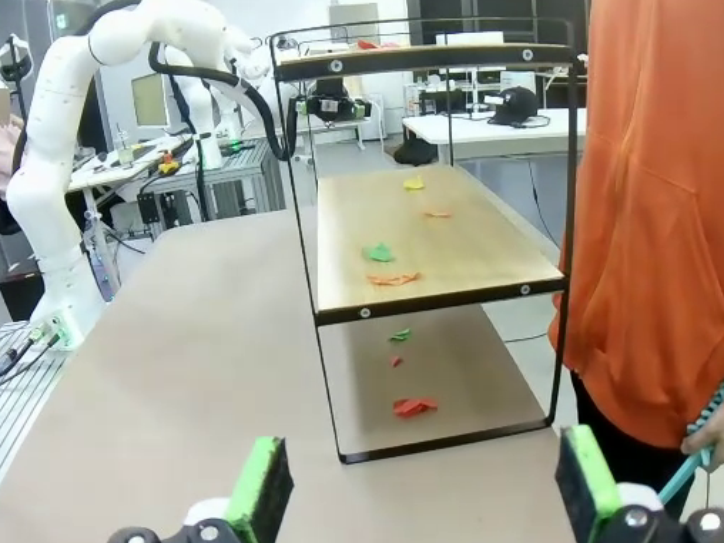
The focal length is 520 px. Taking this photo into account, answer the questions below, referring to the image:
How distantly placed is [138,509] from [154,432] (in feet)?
0.388

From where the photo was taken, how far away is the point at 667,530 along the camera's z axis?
8.1 cm

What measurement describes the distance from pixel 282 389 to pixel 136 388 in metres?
0.211

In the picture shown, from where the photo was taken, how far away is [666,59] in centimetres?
43.2

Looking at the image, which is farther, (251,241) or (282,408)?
(251,241)

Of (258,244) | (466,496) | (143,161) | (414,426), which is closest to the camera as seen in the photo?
(466,496)

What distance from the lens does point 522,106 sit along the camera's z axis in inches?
68.68

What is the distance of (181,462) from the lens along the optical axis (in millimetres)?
484

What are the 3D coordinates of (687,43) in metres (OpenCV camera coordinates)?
(0.316, -0.228, 0.406)

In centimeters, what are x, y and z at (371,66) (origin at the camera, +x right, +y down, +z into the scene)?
(0.6, -14.4, 34.7)

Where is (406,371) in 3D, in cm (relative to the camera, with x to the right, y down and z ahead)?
(5.0, 11.1, 57.0)

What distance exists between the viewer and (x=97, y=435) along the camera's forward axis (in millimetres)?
541

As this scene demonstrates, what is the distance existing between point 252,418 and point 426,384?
19.0 centimetres

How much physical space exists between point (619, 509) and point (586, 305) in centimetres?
60.4

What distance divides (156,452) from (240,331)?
24.4cm

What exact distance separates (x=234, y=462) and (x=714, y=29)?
630mm

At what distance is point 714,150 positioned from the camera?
415 millimetres

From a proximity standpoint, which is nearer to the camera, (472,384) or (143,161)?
(472,384)

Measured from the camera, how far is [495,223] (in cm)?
48.7

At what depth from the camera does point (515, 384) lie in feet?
1.691

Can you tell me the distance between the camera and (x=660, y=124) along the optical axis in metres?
0.454

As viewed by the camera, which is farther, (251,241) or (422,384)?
(251,241)

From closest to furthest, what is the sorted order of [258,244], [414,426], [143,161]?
[414,426] → [258,244] → [143,161]
